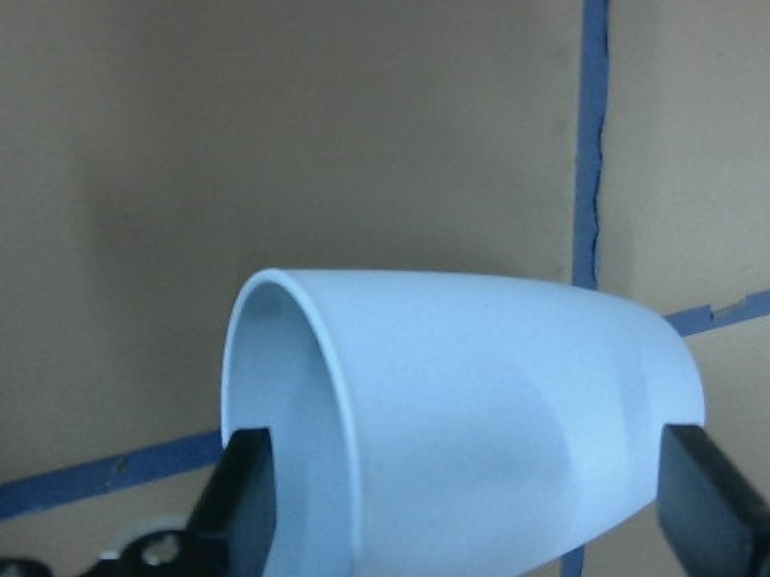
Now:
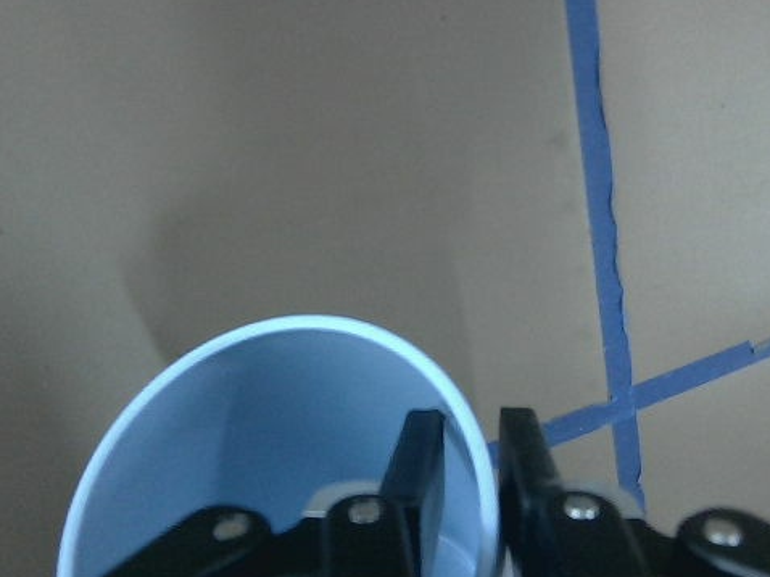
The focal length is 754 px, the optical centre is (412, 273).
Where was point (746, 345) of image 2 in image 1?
[707, 309]
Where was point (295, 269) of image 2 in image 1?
[271, 142]
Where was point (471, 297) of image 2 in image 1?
[449, 208]
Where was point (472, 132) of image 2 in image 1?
[476, 29]
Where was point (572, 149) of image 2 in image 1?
[572, 69]
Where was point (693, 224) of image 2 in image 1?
[675, 174]
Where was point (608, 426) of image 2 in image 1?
hidden
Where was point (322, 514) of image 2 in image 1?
on the gripper
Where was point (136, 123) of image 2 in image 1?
out of view
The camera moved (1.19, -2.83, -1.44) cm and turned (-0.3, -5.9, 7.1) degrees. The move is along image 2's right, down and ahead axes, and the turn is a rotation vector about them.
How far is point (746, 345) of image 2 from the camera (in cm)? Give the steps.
Match in image 1: (707, 309)
Lens distortion: small
Corrected for the turn = (707, 309) rotated by (0.3, 5.9, -7.1) degrees = (803, 263)
Parallax in y = 263 - 345 = -82 px
Pixels from centre = 263 - 273 = -10 px
Depth = (focal length · move down - pixels from centre · move ahead) / parallax = (754 · (-2.83) - (-10) · (-1.44)) / (-82) = (-2133.82 - 14.4) / (-82) = -2148.22 / (-82) = 26.2 cm
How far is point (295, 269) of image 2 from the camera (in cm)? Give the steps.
Match in image 1: (271, 142)
Lens distortion: small
Corrected for the turn = (271, 142) rotated by (0.3, 5.9, -7.1) degrees = (335, 153)
Parallax in y = 153 - 269 = -116 px
Pixels from centre = 153 - 273 = -120 px
Depth = (focal length · move down - pixels from centre · move ahead) / parallax = (754 · (-2.83) - (-120) · (-1.44)) / (-116) = (-2133.82 - 172.8) / (-116) = -2306.62 / (-116) = 19.9 cm
